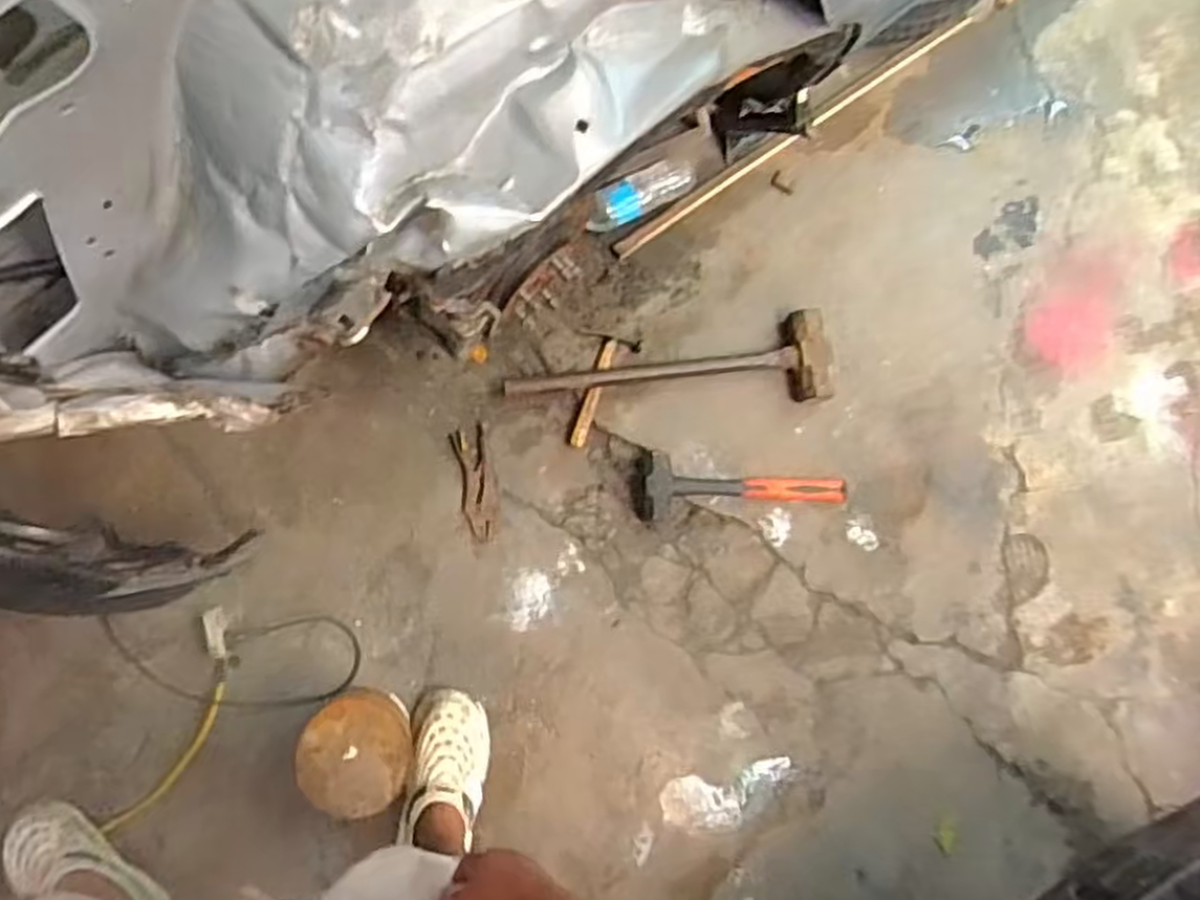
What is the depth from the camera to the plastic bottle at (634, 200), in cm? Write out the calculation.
Edges: (587, 222), (695, 168)
Actual span across the view ≈ 23.2 cm
Span in pixels = sqrt((695 - 587)^2 + (222 - 168)^2) = 121 px
Focal length ≈ 820 px
Distance from the camera = focal length * actual span / span in pixels = 820 * 23.2 / 121 = 157.2 cm
